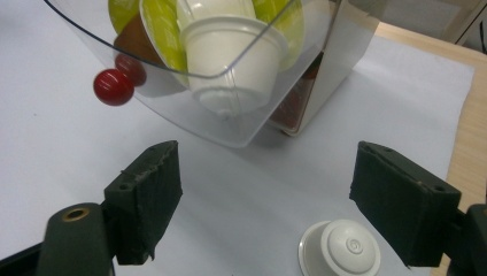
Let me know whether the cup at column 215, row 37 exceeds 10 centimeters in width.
Nope.
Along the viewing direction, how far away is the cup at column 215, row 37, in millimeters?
108 millimeters.
